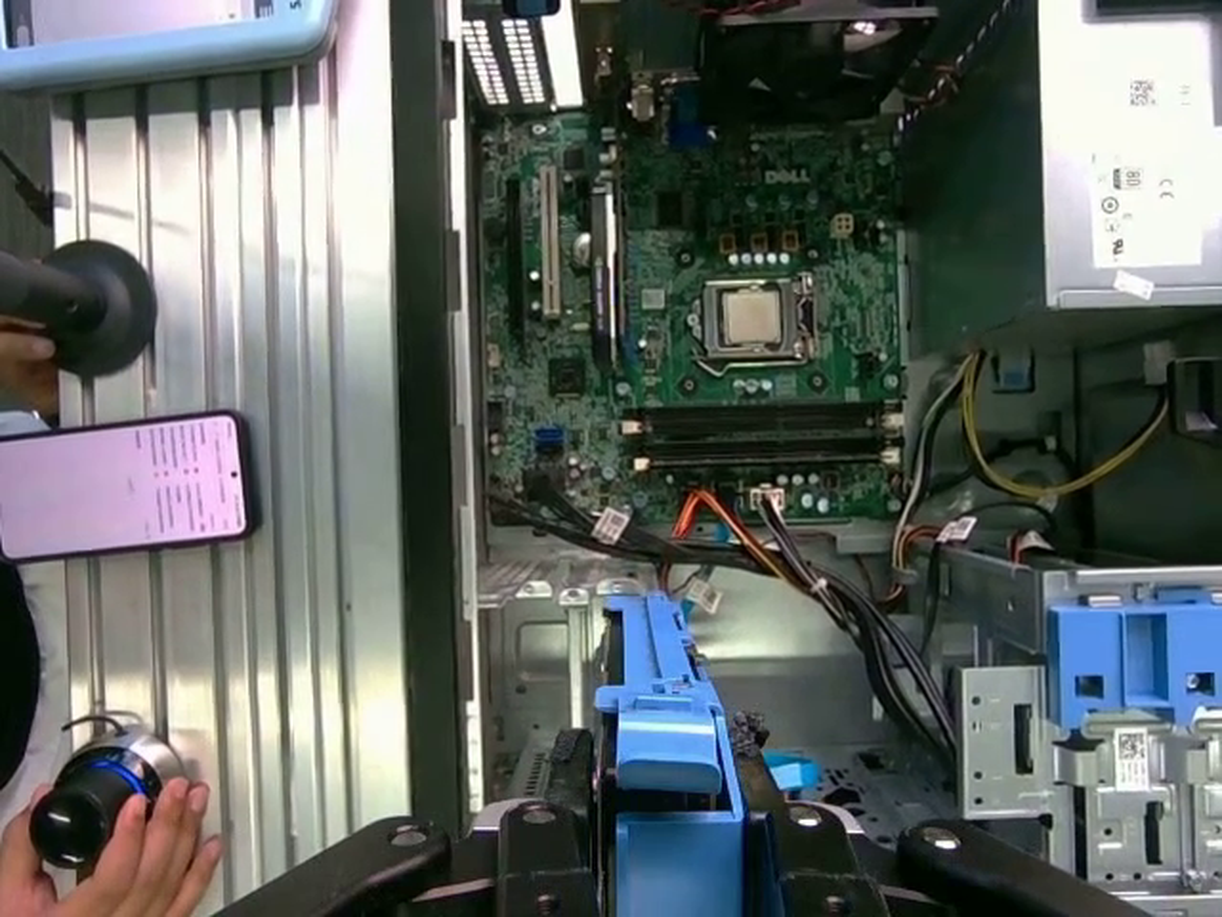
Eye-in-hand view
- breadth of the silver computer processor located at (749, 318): 36 mm
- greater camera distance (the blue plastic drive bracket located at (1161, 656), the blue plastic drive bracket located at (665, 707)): The blue plastic drive bracket located at (1161, 656)
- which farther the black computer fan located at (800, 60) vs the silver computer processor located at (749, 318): The silver computer processor
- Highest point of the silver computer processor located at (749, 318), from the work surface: 18 mm
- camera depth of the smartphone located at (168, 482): 454 mm
